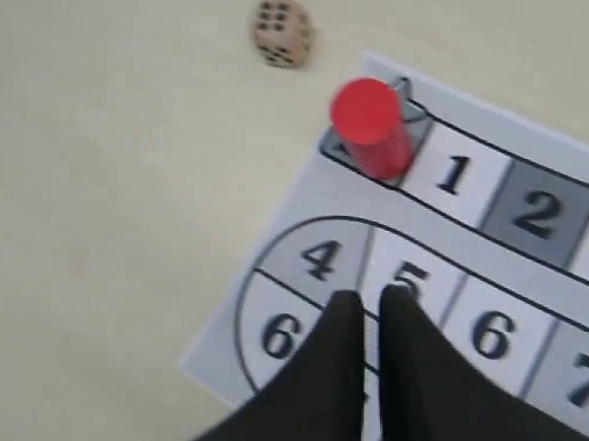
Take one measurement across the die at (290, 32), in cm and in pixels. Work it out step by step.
Real size ≈ 3.5 cm
Endpoints: (251, 29), (312, 35)
Size in the image = √((312 - 251)² + (35 - 29)²) = 61 px
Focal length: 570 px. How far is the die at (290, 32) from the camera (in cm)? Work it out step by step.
Distance = focal length × real size / size in the image = 570 × 3.5 / 61 = 32.7 cm
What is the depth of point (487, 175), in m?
0.305
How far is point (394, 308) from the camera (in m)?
0.105
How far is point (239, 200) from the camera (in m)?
0.330
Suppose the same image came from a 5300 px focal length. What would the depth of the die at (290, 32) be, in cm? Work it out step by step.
Distance = focal length × real size / size in the image = 5300 × 3.5 / 61 = 304.1 cm
